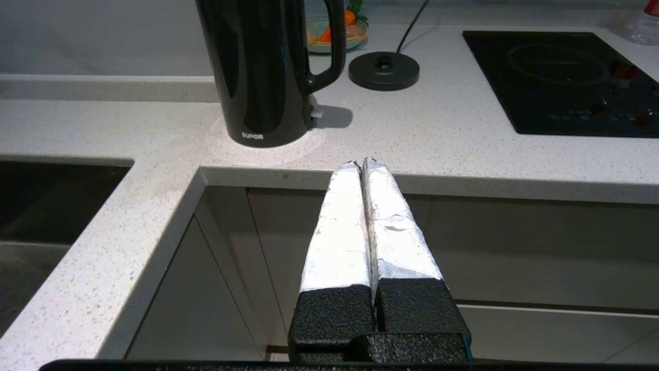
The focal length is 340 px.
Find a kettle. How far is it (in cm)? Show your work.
Location: (260, 72)
Edges: (213, 74), (340, 74)
Size in the image = 340 - 213 = 127 px
Actual size ≈ 17.1 cm
Distance from the camera = focal length × actual size / size in the image = 340 × 17.1 / 127 = 45.8 cm
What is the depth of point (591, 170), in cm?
46.6
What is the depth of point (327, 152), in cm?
50.3
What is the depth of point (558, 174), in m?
0.46
